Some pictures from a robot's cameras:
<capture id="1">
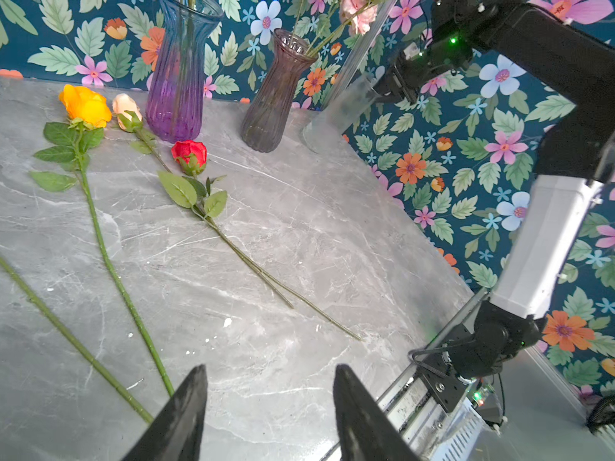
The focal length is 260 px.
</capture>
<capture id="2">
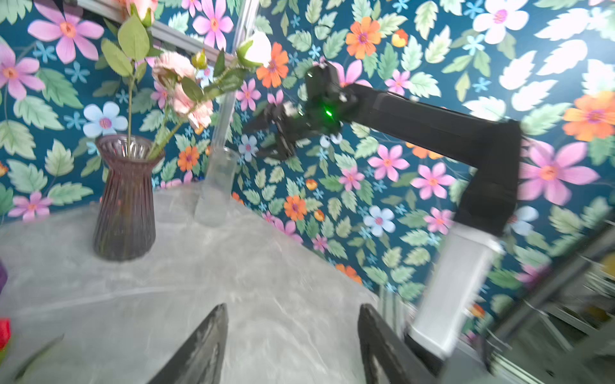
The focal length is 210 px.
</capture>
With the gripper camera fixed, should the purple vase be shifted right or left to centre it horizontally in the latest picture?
right
